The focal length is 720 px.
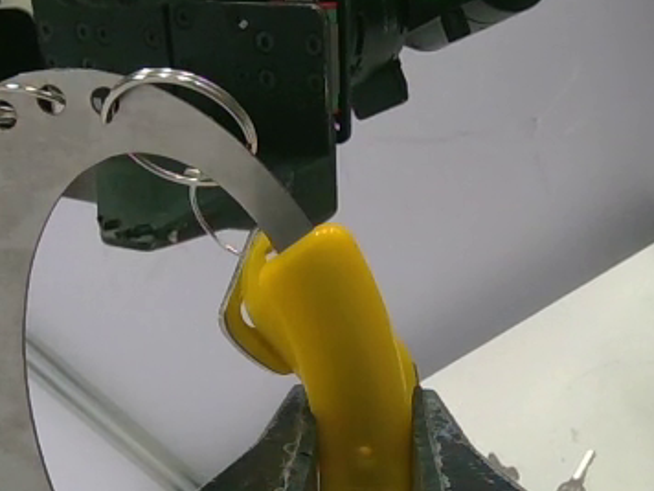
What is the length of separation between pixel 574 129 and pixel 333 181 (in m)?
0.587

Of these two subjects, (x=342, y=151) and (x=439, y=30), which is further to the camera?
(x=342, y=151)

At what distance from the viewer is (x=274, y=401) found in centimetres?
92.4

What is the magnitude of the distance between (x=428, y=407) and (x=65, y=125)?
0.250 ft

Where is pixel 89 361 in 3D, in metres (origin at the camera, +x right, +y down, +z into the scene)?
(-0.303, 0.150, 0.932)

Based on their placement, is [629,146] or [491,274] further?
[491,274]

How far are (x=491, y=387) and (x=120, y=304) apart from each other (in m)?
0.454

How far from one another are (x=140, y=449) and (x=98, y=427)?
0.206 feet

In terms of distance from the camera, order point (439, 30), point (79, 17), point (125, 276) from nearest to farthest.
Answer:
point (79, 17), point (439, 30), point (125, 276)

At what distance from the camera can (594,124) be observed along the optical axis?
726 millimetres

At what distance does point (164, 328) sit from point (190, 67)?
0.712m

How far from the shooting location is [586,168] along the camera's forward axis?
2.450 feet

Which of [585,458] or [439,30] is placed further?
[585,458]

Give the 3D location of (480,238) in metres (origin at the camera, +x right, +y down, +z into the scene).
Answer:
(0.170, -0.007, 0.792)

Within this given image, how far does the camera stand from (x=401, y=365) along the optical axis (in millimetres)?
123

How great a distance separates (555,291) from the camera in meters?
0.811

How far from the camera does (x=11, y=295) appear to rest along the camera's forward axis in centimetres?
12.7

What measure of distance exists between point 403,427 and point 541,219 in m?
0.695

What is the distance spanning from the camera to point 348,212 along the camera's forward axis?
0.799 metres

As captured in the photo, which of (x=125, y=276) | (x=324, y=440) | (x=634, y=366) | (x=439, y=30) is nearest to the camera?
(x=324, y=440)

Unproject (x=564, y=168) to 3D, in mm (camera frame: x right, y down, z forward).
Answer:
(249, -80, 749)

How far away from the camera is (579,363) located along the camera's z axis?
2.119 feet

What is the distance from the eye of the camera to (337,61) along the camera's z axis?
20.7 cm
